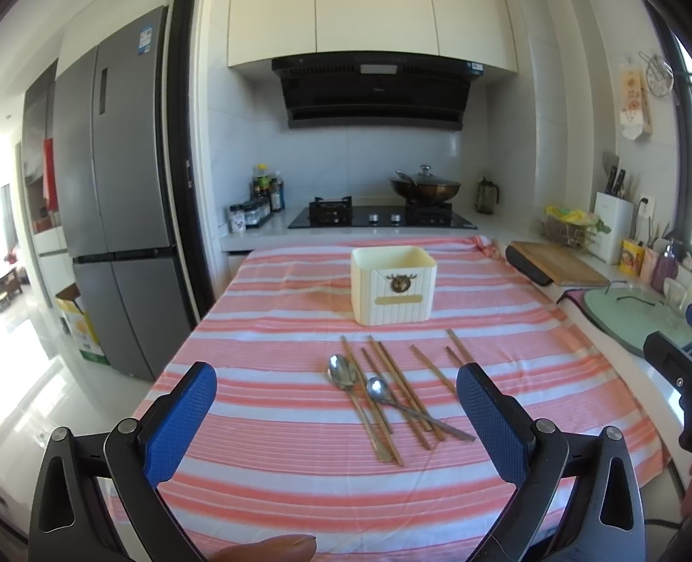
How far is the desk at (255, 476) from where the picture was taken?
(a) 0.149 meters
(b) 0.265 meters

b

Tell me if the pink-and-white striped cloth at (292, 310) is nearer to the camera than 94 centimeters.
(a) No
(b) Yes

b

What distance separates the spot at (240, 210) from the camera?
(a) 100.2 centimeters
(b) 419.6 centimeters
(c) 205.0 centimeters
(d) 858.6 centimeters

a

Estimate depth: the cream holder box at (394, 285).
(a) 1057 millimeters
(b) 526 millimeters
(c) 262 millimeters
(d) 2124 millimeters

b

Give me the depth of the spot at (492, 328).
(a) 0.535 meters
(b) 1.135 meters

a

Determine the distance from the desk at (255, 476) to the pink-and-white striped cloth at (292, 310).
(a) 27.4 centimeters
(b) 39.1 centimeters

b

